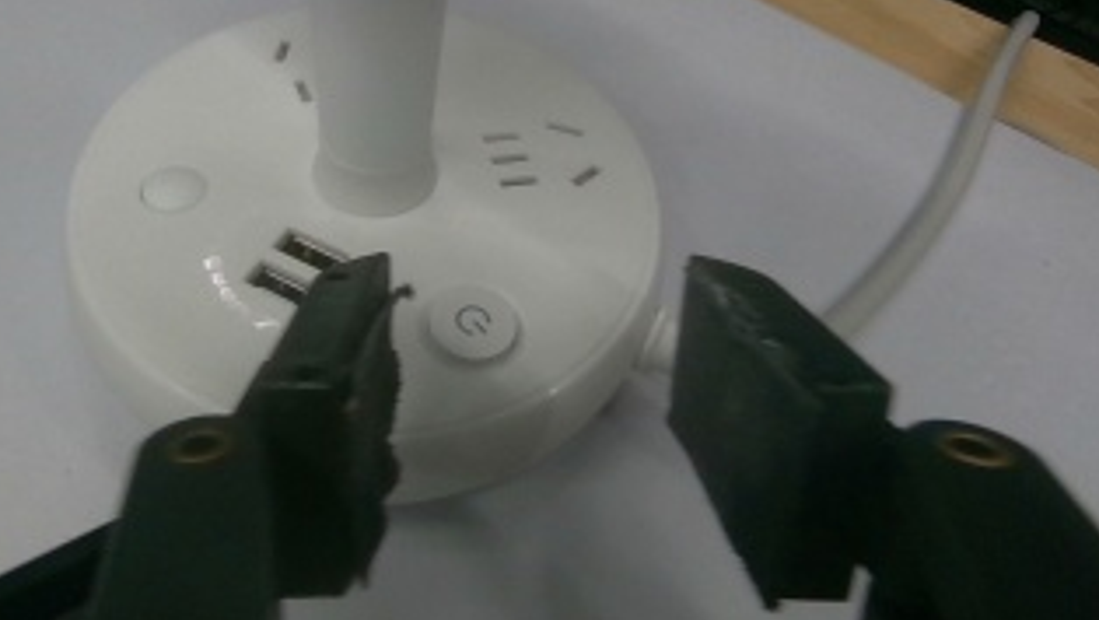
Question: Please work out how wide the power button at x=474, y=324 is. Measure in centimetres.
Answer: ~1.6 cm.

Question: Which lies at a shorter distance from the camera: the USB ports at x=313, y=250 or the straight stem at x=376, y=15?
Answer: The straight stem.

